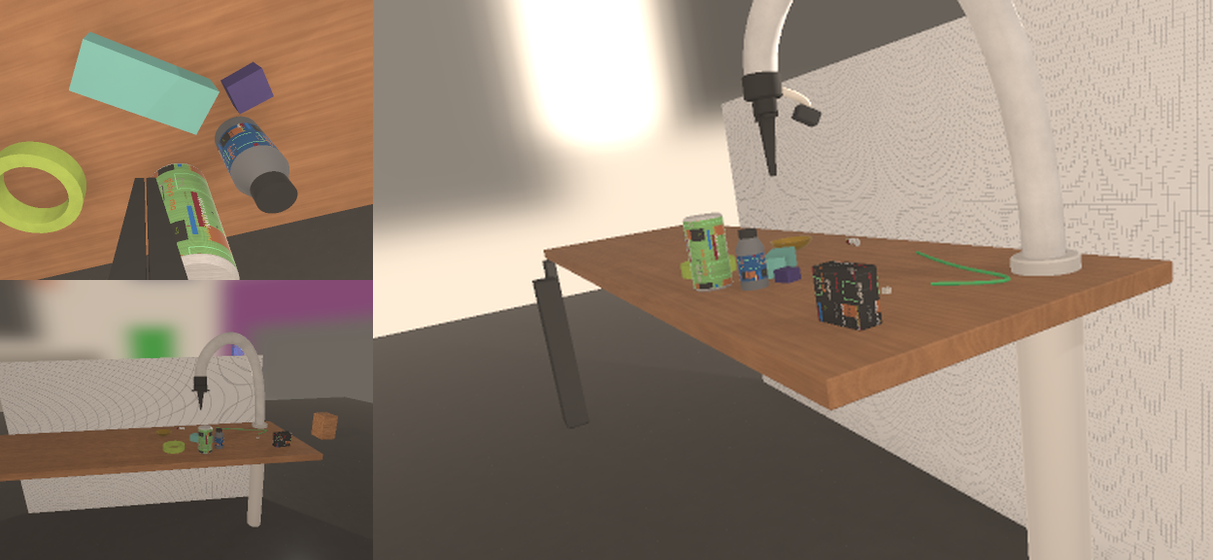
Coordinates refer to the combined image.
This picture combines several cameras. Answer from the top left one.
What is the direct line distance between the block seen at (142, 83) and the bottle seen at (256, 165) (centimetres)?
10.9 cm
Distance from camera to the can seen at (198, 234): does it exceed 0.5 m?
nope
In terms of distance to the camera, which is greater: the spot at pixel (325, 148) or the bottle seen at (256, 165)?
the spot at pixel (325, 148)
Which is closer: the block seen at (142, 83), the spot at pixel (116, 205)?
the block seen at (142, 83)
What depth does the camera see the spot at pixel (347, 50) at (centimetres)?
27.2 cm
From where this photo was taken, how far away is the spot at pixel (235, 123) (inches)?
10.8 in
